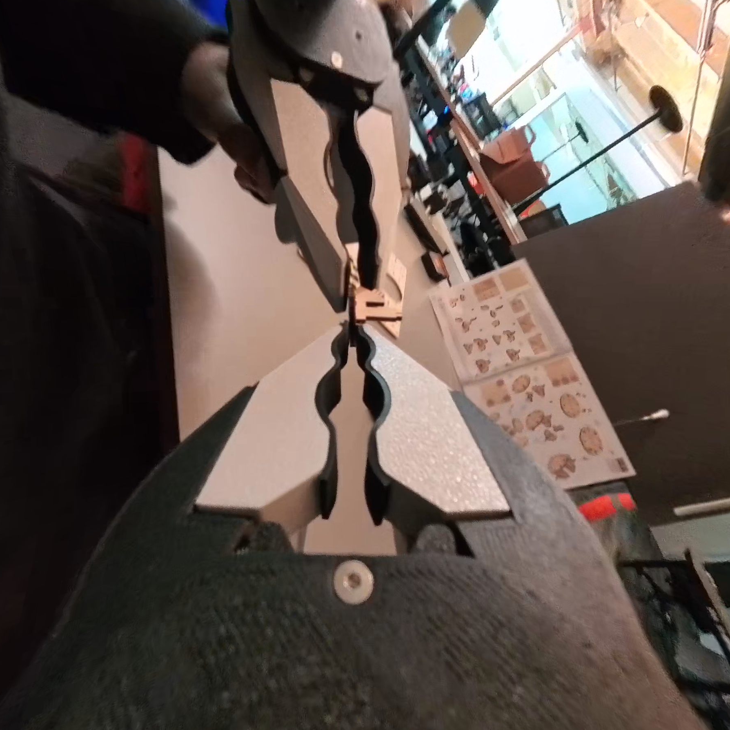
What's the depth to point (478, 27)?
approx. 83.3 inches
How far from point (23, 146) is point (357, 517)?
approx. 43.1 inches
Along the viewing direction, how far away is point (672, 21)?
approx. 161.9 inches
